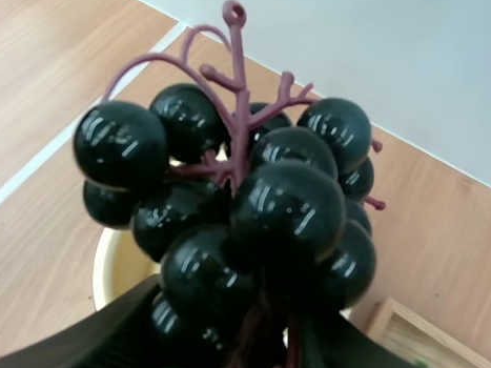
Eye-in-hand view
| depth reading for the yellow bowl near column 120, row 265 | 27 cm. |
